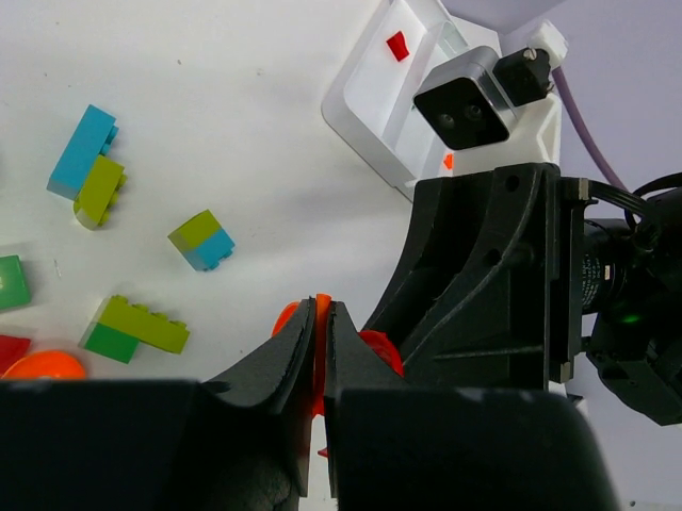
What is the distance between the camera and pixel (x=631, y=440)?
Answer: 0.742 m
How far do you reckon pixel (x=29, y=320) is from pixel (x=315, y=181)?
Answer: 0.285 m
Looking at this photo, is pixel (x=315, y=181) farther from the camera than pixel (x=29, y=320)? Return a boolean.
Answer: true
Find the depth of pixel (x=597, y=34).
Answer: 0.669 m
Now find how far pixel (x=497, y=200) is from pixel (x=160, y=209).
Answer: 0.282 m
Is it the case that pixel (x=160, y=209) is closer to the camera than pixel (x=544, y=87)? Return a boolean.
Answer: false
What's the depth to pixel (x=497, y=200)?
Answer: 0.174 m
